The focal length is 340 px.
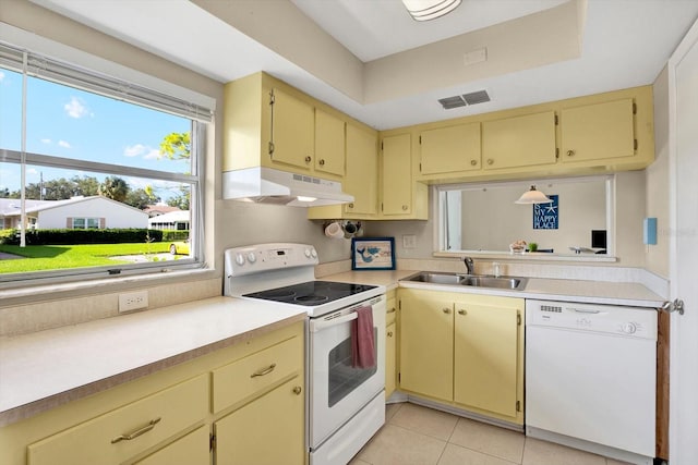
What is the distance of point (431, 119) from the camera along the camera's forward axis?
268 centimetres

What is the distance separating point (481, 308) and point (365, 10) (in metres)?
1.89

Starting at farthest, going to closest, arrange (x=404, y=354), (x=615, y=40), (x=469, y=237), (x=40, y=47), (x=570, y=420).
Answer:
(x=469, y=237), (x=404, y=354), (x=570, y=420), (x=615, y=40), (x=40, y=47)

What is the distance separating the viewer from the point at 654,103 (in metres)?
2.00

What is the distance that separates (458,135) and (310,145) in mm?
1197

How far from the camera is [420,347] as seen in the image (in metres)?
2.40

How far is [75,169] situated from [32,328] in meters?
0.68

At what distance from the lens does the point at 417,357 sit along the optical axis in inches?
95.3

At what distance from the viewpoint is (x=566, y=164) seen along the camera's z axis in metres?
2.27

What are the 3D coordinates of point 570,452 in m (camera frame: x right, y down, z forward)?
(1.29, 1.28, 1.98)

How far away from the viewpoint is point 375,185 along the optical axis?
115 inches

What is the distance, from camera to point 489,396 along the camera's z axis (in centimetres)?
218

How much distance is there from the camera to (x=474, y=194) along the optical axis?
301 cm

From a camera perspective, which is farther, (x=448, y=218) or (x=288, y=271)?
(x=448, y=218)

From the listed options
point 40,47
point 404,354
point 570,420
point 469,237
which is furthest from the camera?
point 469,237

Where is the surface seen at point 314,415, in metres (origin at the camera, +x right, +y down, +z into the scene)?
(-0.16, 0.87, 1.63)

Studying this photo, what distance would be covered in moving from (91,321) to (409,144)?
2402mm

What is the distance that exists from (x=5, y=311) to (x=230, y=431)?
920 millimetres

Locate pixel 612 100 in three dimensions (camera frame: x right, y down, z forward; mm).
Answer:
(1634, -819, 2117)

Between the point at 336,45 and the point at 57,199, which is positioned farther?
the point at 336,45

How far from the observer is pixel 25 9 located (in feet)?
4.24

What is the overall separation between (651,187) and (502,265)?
3.42ft

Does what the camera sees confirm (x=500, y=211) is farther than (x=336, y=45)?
Yes
